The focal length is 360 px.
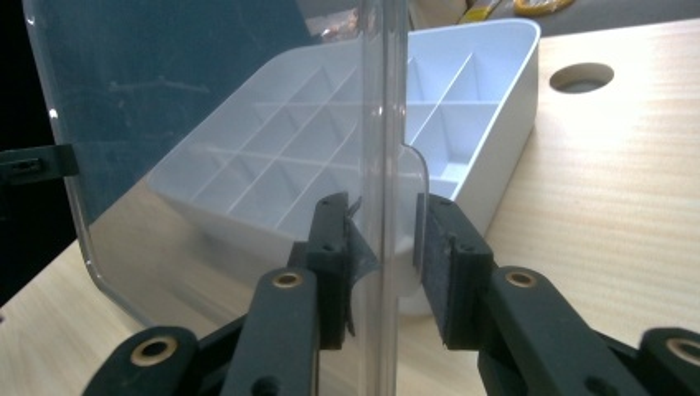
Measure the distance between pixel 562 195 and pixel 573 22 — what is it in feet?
5.235

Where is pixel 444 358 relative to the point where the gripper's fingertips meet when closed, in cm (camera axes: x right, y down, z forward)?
(4.7, 8.8, 9.7)

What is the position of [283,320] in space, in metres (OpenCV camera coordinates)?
(-0.011, 0.020, 0.059)

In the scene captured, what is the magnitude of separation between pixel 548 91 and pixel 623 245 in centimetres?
17.1

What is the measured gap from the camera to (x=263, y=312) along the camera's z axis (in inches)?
2.40

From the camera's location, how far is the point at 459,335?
3.08 inches

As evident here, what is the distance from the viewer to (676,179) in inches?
8.97

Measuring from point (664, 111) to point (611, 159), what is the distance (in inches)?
2.37

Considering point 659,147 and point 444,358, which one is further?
point 659,147

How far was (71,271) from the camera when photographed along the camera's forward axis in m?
0.441

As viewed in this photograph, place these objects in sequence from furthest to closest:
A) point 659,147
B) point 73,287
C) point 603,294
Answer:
1. point 73,287
2. point 659,147
3. point 603,294

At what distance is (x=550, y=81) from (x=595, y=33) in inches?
3.09

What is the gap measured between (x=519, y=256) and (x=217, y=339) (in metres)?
0.218

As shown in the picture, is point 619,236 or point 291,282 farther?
point 619,236

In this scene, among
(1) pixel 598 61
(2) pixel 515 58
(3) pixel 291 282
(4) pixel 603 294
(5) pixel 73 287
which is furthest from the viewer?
(5) pixel 73 287

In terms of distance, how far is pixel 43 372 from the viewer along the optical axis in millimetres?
336

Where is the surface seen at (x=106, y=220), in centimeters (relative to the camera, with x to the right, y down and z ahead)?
(-17.4, 1.6, 25.5)

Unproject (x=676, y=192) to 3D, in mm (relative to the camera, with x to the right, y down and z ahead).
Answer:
(204, -3, 223)

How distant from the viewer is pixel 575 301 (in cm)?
20.3

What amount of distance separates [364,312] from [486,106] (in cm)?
21.9

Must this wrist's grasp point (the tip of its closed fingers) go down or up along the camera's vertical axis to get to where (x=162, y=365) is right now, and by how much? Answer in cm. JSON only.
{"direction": "down", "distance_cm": 1.9}

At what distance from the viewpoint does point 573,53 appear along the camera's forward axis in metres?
0.349

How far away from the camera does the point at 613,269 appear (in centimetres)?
20.6

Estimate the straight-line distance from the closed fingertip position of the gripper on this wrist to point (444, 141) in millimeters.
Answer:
203

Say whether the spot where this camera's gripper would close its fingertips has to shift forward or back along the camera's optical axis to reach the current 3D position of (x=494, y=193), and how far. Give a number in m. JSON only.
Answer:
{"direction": "forward", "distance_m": 0.131}

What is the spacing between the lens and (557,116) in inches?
11.92

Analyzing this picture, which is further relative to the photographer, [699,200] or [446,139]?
[446,139]
